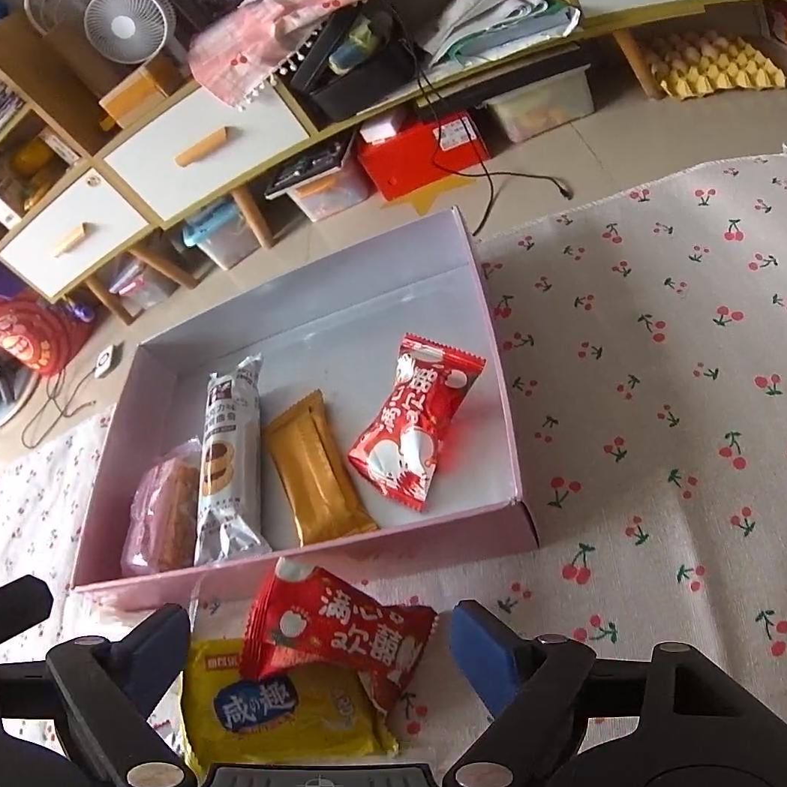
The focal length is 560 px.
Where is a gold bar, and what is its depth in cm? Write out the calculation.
Pixel: (316, 479)
Edges: (282, 487), (342, 461)
Apparent span = sqrt((342 - 282)^2 + (487 - 461)^2) = 65 px
Physical span: about 3.4 cm
Depth = focal length * physical span / apparent span = 560 * 3.4 / 65 = 29.3 cm
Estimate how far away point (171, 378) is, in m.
0.41
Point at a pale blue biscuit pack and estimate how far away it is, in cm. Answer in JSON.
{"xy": [228, 460], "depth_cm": 29.7}
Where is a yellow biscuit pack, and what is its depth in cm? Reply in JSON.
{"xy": [283, 711], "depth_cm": 20.5}
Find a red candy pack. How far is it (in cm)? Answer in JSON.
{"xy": [414, 426], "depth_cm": 25.2}
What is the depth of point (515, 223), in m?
0.77
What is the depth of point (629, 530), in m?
0.20
